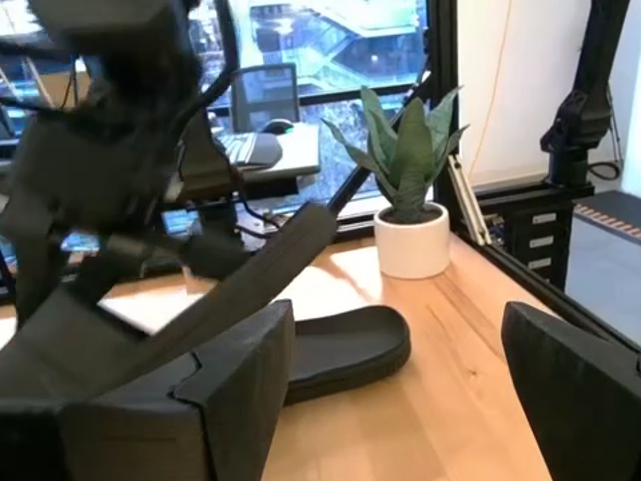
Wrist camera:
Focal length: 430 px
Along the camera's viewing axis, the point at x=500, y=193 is 734 millimeters out.
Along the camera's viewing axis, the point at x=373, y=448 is 316 millimeters out.
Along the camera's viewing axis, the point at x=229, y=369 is 70 millimeters out.
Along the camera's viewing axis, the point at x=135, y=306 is 584 millimeters out.
